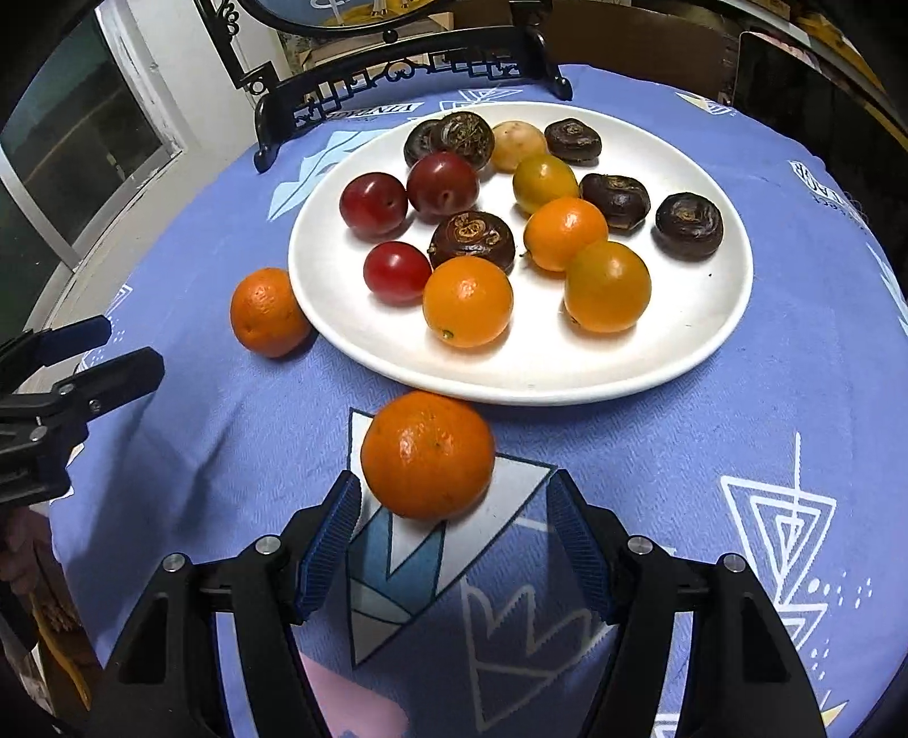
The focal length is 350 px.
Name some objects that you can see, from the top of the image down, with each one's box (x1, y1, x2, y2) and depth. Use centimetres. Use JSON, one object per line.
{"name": "white oval plate", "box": [289, 102, 753, 405], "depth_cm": 14.0}
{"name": "dark brown water chestnut", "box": [430, 111, 494, 171], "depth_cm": 16.9}
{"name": "dark brown water chestnut", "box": [545, 118, 602, 163], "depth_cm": 18.7}
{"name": "dark brown water chestnut", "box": [403, 120, 439, 167], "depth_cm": 19.5}
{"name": "pale yellow round fruit", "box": [491, 120, 548, 173], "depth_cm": 18.0}
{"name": "dark brown water chestnut", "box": [581, 174, 651, 230], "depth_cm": 15.1}
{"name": "dark brown water chestnut", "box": [654, 192, 724, 261], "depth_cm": 13.6}
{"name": "dark brown water chestnut", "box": [427, 210, 515, 272], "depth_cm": 14.8}

